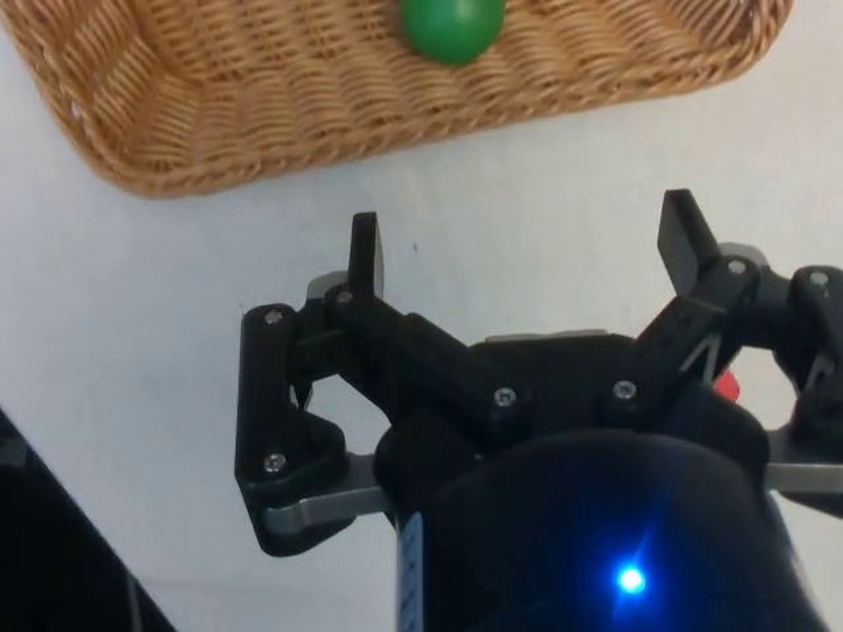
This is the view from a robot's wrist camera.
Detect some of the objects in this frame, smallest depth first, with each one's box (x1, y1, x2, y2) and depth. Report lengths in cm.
1. green ball: [400, 0, 506, 65], 33.3 cm
2. wicker basket: [0, 0, 793, 196], 37.4 cm

